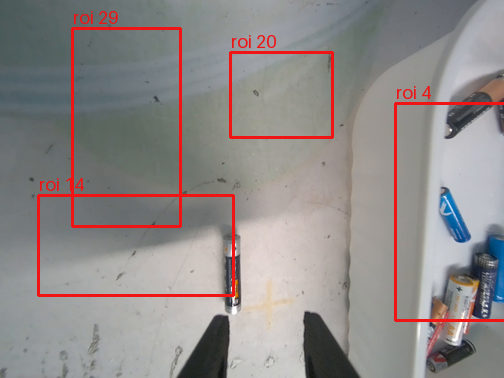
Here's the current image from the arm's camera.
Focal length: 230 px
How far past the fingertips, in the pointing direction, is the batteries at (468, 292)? 5.4 cm
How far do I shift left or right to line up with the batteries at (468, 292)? 14.8 cm right
